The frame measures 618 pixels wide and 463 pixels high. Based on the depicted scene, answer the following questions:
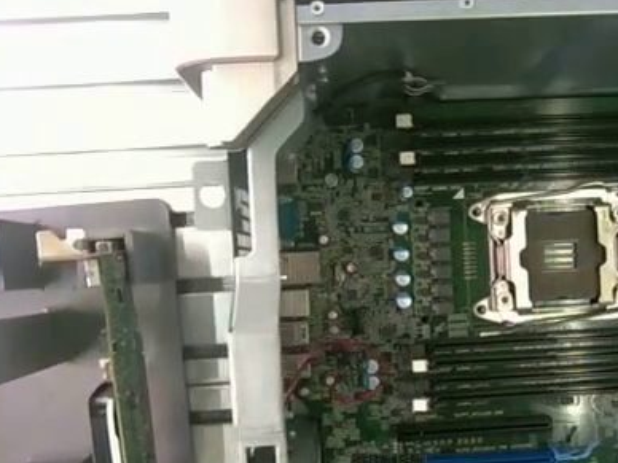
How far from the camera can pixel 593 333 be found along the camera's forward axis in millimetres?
346

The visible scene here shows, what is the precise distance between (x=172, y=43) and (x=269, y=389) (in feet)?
0.395

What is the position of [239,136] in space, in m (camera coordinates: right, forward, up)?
(-0.023, 0.217, 0.032)

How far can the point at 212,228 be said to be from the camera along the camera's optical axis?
0.743ft

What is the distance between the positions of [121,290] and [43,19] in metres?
0.183

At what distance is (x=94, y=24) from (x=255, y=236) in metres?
0.234

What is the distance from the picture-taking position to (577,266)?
0.347 metres

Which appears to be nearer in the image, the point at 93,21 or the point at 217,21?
the point at 217,21

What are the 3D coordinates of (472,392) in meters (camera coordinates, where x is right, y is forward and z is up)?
(0.093, 0.347, -0.092)

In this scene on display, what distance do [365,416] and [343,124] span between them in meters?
0.167

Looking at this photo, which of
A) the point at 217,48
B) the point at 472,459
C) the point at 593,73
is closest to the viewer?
the point at 217,48

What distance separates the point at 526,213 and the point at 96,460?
0.851 ft

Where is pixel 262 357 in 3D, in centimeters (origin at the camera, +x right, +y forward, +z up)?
(-1.5, 20.6, -4.2)

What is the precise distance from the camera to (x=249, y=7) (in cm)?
21.3

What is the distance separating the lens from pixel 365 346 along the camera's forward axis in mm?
353

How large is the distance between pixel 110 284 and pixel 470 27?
0.650 ft

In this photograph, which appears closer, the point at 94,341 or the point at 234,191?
the point at 234,191

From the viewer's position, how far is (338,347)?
353 mm

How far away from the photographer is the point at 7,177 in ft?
1.276

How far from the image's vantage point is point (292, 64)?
0.704 feet

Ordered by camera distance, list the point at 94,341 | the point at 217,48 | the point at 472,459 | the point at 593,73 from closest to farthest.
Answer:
the point at 217,48, the point at 593,73, the point at 472,459, the point at 94,341

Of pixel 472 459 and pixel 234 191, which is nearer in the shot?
pixel 234 191

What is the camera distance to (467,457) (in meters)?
0.344
